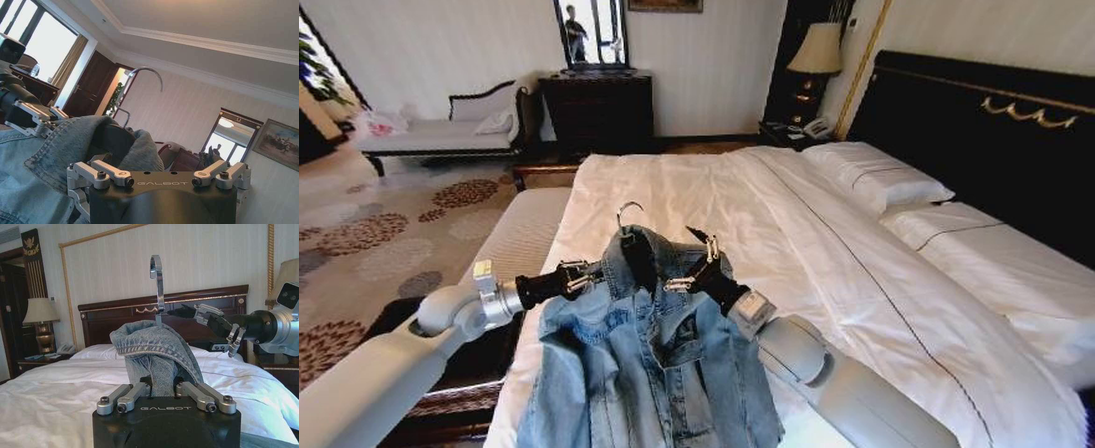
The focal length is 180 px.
Q: What's the range from the camera to the point at [70, 437]?
Options: 0.3 m | 0.6 m | 1.3 m
A: 0.6 m
Q: What's the range from the camera to the point at [27, 279]?
Options: 2.7 m | 1.2 m | 1.8 m | 0.9 m
A: 2.7 m
Q: What's the range from the camera to the point at [94, 382]?
Options: 1.1 m | 2.0 m
A: 1.1 m
Q: What's the range from the camera to the point at [130, 241]?
Options: 3.8 m | 2.1 m
A: 2.1 m
Q: What's the range from the camera to the point at [235, 306]?
Options: 3.8 m | 1.8 m
A: 1.8 m
Q: What's the range from the camera to the point at [95, 241]?
Options: 2.2 m | 3.9 m
A: 2.2 m
